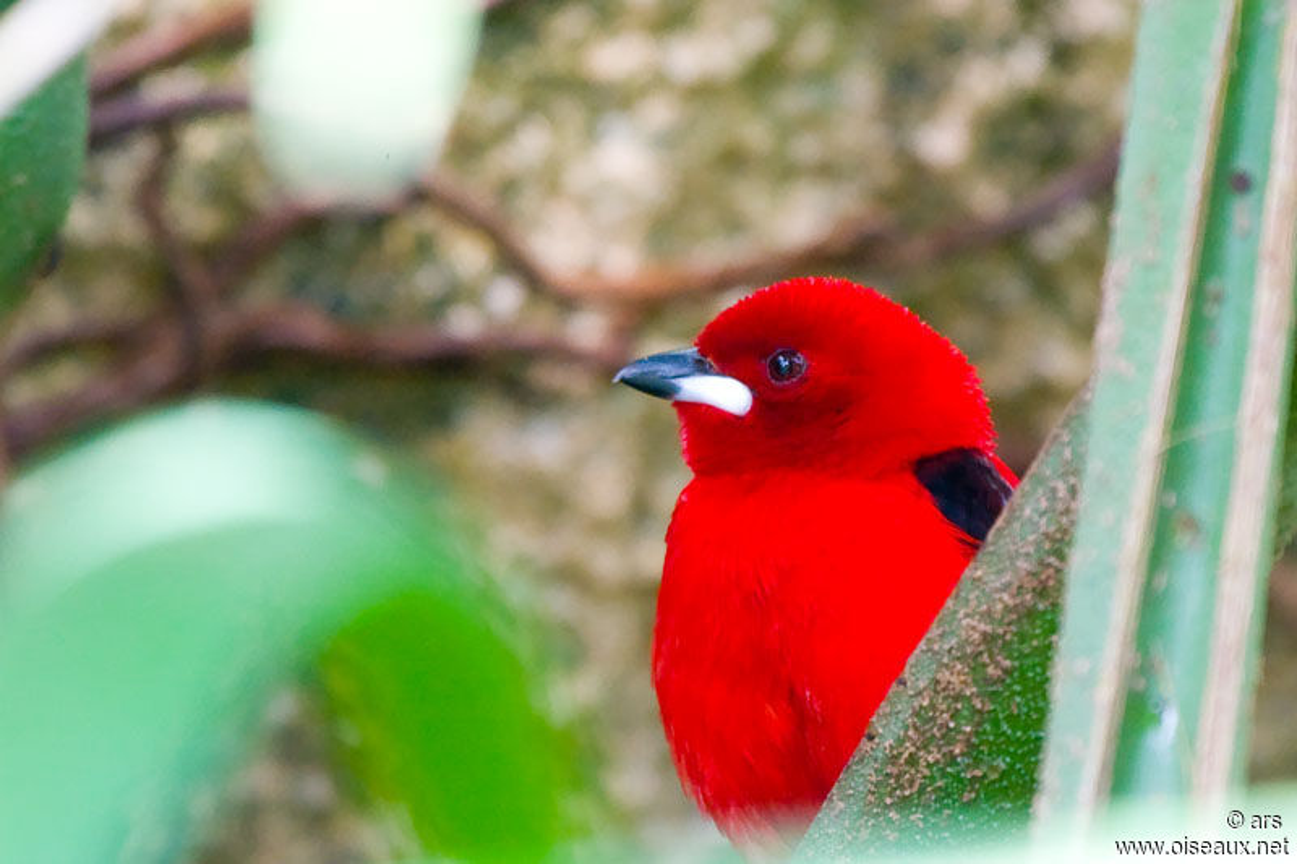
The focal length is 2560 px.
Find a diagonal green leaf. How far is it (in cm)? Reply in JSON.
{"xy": [970, 688], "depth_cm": 43.4}
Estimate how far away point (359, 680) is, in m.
0.370
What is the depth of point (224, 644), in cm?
34.8
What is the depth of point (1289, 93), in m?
0.394
